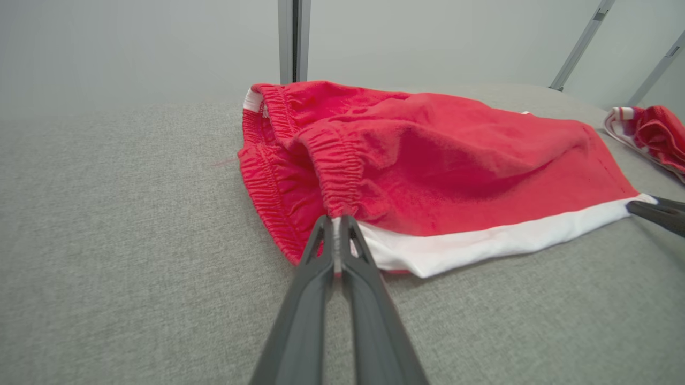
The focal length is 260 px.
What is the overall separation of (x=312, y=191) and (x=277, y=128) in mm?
65

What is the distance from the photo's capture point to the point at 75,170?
0.573 ft

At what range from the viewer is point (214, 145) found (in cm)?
20.8

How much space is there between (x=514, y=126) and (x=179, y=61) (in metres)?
0.597

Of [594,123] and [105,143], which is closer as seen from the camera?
[105,143]

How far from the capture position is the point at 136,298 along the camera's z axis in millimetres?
116

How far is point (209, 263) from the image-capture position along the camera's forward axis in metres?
0.132

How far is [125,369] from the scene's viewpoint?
97 millimetres

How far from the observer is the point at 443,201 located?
0.170 meters

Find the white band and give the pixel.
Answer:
(481, 245)

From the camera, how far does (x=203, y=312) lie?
11.6cm

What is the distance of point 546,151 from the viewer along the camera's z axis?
194mm

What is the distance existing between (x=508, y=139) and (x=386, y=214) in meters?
0.124

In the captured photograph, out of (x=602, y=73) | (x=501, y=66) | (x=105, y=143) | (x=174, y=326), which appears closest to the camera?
(x=174, y=326)

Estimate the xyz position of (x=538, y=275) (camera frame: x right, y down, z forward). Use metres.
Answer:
(0.116, 0.042, 0.151)

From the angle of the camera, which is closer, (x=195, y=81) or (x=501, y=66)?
(x=195, y=81)

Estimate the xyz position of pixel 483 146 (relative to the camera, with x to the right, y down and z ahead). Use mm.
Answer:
(92, -37, 167)

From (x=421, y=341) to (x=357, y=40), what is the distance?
67.4cm
